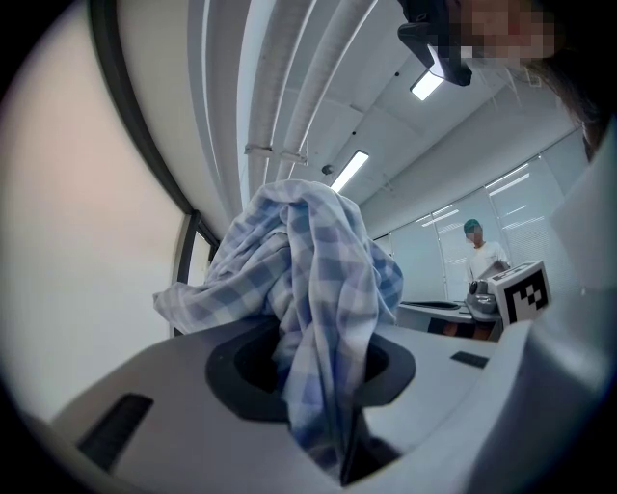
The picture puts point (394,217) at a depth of 3.00 m.
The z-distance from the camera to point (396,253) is 2.98 m.
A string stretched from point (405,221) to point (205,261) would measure 3.65 m.
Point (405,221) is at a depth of 2.76 m.
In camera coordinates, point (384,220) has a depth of 3.28 m.
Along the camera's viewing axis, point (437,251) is 2.15 m out.
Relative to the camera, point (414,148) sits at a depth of 2.06 m.
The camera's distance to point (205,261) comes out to 1.68 m.
